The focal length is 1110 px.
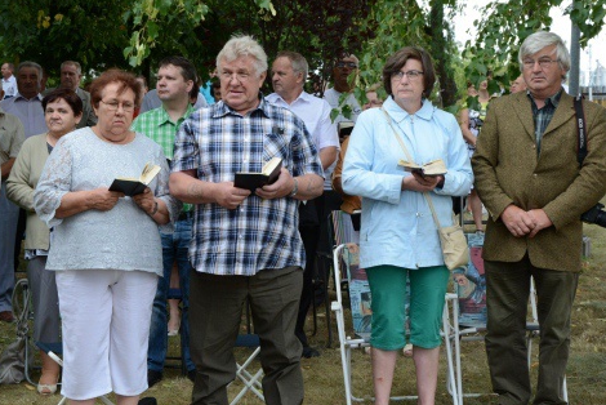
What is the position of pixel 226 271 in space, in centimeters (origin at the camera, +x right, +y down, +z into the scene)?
(-38, 34, 555)

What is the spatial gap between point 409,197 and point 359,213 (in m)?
0.97

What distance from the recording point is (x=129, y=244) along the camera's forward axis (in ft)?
18.4

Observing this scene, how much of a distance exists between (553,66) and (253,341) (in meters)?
2.23

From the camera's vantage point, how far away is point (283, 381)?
5814mm

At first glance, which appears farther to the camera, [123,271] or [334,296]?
[334,296]

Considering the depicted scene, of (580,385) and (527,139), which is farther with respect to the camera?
(580,385)

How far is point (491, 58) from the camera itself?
7587 millimetres

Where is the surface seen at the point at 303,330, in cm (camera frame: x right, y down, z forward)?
(0, 97, 844)

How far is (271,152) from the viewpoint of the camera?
5.67 m

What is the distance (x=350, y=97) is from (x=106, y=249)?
4062 millimetres

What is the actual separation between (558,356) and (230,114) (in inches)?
87.1

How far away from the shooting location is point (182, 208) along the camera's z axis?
6480 millimetres

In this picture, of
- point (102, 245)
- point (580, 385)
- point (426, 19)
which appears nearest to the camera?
point (102, 245)

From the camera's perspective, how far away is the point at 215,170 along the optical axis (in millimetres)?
5648

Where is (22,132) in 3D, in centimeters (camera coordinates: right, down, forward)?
(-213, -53, 840)

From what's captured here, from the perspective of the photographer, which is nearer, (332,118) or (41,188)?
(41,188)

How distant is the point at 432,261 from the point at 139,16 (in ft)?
11.2

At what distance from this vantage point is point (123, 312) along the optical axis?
18.7 ft

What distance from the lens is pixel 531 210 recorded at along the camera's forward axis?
19.5 ft

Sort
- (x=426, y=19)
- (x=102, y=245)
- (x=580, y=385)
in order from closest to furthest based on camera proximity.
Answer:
(x=102, y=245) → (x=580, y=385) → (x=426, y=19)

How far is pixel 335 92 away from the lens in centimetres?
931

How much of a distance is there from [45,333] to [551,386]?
318cm
